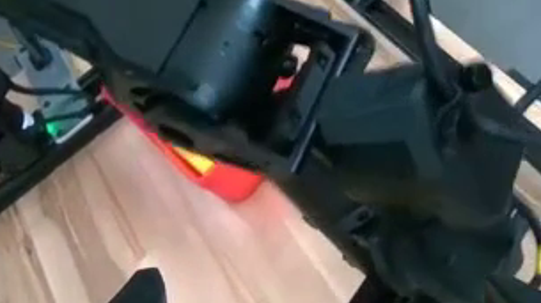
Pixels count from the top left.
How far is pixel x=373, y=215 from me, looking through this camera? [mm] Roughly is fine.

294 mm

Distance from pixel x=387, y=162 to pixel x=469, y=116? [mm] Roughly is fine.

39 mm

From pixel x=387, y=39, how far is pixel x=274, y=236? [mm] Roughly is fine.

219 mm

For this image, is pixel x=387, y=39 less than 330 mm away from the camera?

No

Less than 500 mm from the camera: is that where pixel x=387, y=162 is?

Yes

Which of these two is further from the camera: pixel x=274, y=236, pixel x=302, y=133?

Pixel x=274, y=236

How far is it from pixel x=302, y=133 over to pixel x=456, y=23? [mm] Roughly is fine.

1451 mm

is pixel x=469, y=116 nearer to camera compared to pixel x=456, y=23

Yes

